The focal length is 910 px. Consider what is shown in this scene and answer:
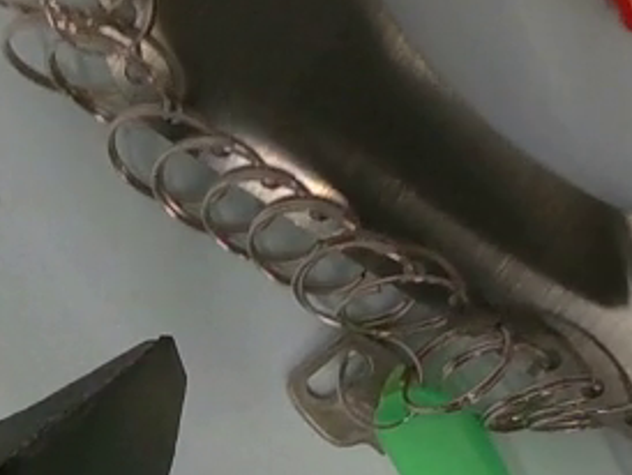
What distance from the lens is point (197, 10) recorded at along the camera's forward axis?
0.535 ft

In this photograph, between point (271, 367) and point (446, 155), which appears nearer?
point (446, 155)

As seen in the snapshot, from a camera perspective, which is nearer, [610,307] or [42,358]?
[610,307]

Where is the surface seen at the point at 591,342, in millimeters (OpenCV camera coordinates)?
(53, 20, 167)

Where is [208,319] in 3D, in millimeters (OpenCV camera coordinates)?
(-21, 16, 182)

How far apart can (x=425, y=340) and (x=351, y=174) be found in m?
0.03

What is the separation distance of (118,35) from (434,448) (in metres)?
0.10

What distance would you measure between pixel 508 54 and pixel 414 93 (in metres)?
0.02

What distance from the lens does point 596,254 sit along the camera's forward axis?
0.531 ft

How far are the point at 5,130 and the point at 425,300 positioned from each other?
8.6cm

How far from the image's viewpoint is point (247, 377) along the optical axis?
0.18 metres

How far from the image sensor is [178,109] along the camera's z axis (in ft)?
0.55

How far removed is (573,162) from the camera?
0.519ft

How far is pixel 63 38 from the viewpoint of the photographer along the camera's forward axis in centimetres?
17.0

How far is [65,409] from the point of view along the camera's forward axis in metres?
0.12

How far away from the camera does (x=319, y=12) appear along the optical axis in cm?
15.9
